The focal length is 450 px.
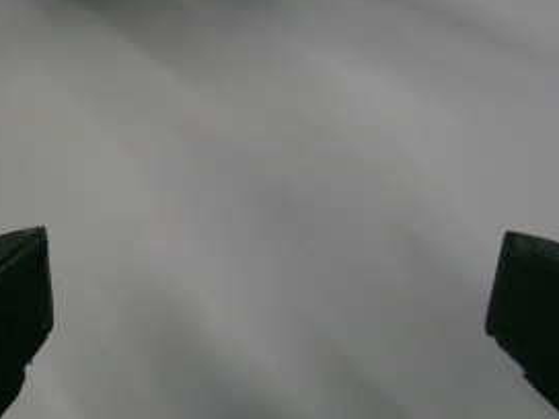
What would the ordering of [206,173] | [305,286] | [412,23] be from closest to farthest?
[305,286]
[206,173]
[412,23]

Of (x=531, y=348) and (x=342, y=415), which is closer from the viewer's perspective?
(x=531, y=348)

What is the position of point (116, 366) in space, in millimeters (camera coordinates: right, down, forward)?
(-51, 49, 134)

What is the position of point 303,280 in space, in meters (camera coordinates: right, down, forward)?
(0.007, 0.024, 0.151)

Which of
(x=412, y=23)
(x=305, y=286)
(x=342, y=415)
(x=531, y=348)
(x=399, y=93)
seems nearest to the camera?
(x=531, y=348)

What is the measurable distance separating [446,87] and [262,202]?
100mm

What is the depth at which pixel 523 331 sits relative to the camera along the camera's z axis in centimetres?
8.6

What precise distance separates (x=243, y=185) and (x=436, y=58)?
112 millimetres

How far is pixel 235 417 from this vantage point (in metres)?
0.13

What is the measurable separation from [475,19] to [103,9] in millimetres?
197

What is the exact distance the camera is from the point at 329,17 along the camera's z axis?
0.765 feet

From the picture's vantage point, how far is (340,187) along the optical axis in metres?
0.17

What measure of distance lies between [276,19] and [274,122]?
74 millimetres

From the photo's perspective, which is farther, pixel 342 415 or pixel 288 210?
pixel 288 210

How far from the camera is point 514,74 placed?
20.8 centimetres

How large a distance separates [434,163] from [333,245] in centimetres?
5.5

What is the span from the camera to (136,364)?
13.4 cm

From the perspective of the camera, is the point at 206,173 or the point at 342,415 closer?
the point at 342,415

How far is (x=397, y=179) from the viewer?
6.89 inches

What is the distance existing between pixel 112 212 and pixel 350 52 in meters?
0.13

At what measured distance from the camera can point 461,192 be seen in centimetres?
17.2

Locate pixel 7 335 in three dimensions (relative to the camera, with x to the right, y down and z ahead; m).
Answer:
(-0.043, 0.020, 0.066)

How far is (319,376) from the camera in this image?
0.440ft
